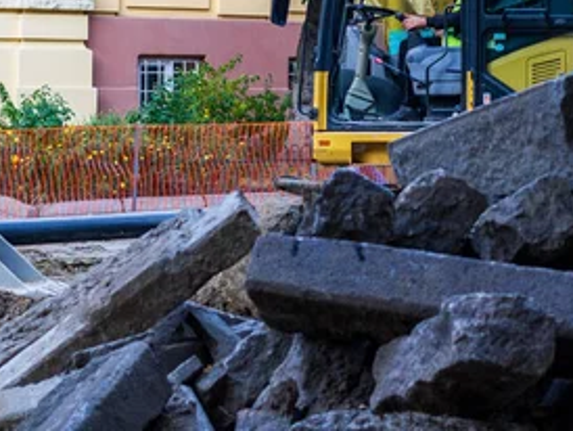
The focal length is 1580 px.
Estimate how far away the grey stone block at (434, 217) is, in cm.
525.0
